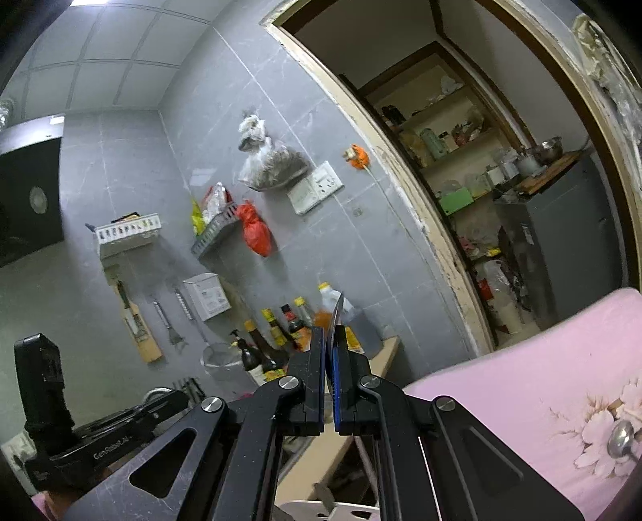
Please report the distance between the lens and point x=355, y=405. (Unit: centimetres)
6.9 cm

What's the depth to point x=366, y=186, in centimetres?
62.9 cm

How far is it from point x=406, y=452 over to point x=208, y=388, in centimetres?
87.3 cm

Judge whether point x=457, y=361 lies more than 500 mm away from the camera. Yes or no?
Yes

